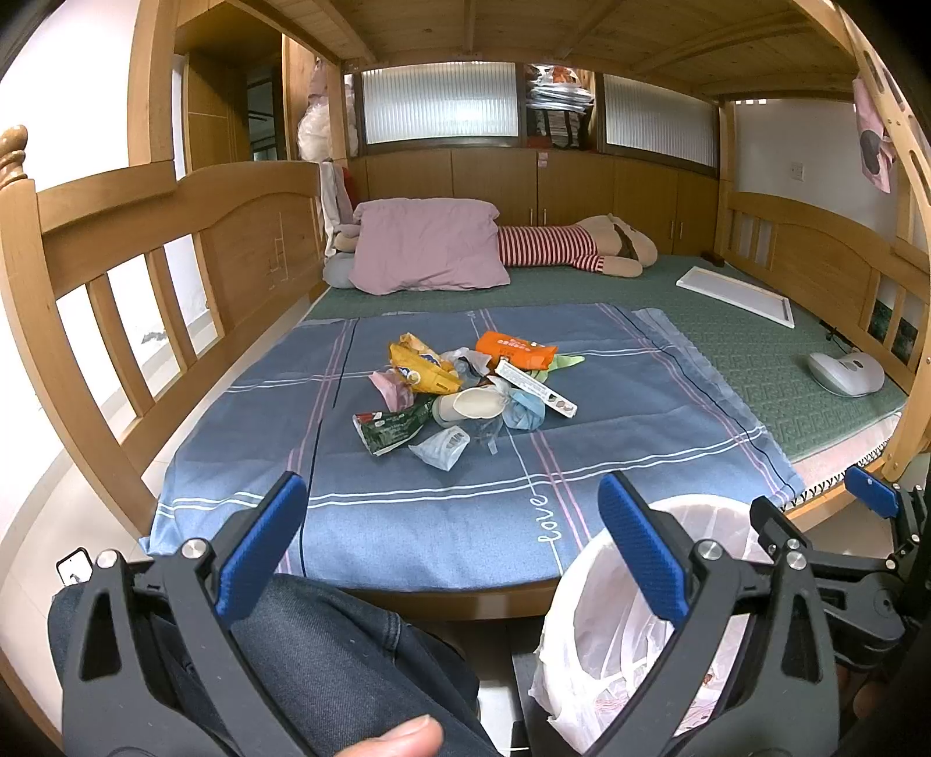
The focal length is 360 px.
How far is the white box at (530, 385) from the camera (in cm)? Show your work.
Physical span ≈ 13.9 cm
Edge pixels: (497, 363), (574, 415)
Apparent span = √((574 − 497)² + (415 − 363)²) = 93 px
Depth = focal length × physical span / apparent span = 360 × 13.9 / 93 = 53.8 cm
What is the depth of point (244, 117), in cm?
204.8
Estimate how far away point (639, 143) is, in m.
1.304
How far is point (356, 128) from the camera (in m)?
1.337
